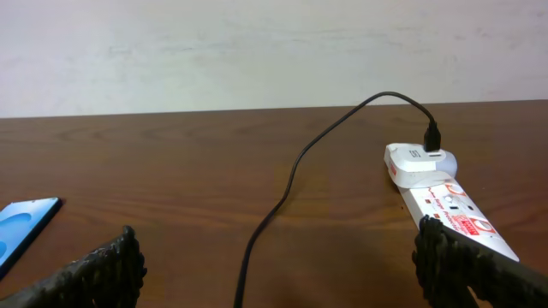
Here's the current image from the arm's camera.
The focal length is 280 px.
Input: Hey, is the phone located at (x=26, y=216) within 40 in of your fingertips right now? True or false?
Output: true
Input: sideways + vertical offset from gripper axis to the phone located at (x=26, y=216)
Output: 12.7 in left, 6.1 in down
